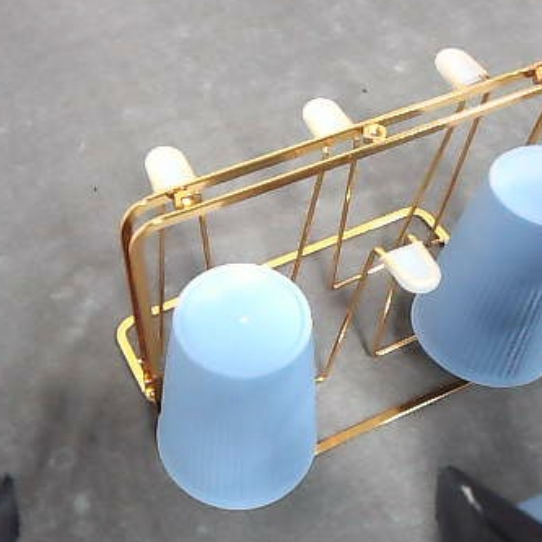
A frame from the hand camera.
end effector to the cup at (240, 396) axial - 15.1 cm.
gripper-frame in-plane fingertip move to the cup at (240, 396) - 0.3 cm to the right, 5.8 cm down.
